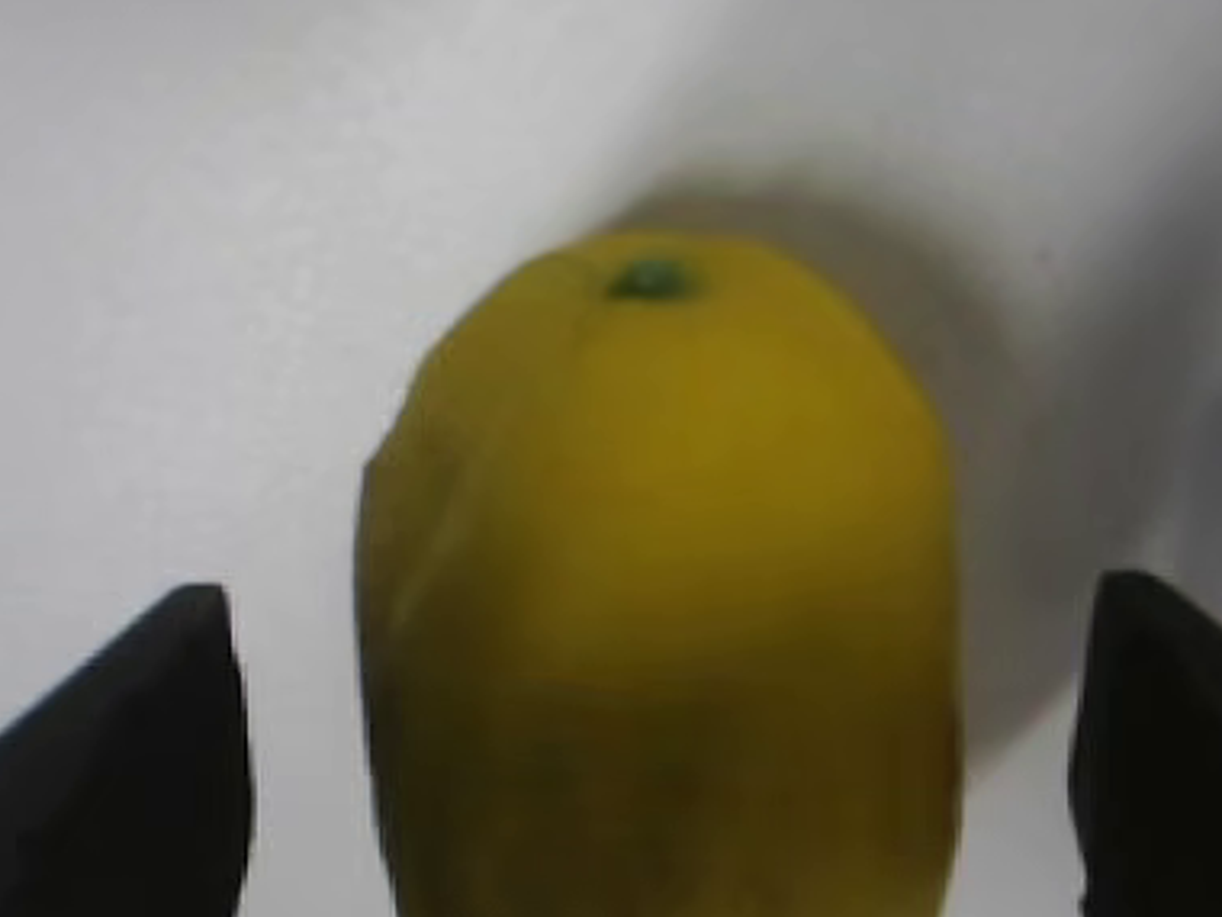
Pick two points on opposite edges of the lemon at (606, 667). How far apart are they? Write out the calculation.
True span: about 4.2 cm
Edges: (361, 677), (959, 654)
Apparent span = sqrt((959 - 361)^2 + (677 - 654)^2) = 598 px
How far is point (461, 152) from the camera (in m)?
0.14
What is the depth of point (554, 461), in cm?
10.1
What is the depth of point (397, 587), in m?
0.11
